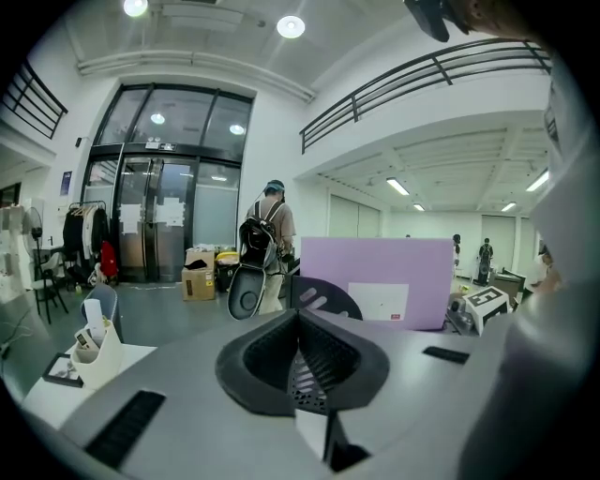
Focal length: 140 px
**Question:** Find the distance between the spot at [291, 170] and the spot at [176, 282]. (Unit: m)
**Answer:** ~3.48 meters

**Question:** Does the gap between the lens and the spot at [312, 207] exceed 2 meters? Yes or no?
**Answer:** Yes

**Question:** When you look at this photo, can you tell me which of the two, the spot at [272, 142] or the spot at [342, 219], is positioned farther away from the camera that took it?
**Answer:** The spot at [342, 219]

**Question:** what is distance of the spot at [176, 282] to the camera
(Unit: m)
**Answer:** ~2.30 meters

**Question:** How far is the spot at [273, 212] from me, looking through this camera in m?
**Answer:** ~1.17 meters

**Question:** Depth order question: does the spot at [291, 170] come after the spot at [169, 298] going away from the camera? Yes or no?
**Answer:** Yes

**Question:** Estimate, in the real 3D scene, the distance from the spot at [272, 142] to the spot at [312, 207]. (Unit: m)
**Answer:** ~1.84 meters

